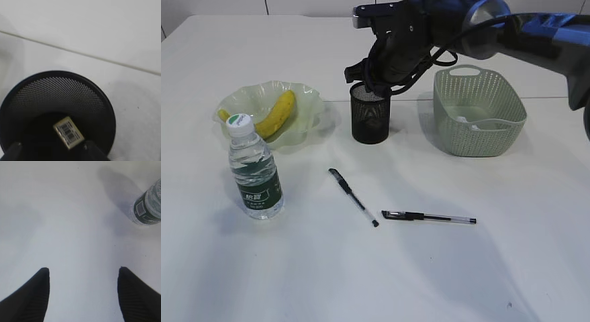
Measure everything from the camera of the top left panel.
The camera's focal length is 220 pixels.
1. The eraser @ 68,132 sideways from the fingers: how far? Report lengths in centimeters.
right by 2.0 cm
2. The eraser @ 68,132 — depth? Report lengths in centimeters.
approximately 24.5 cm
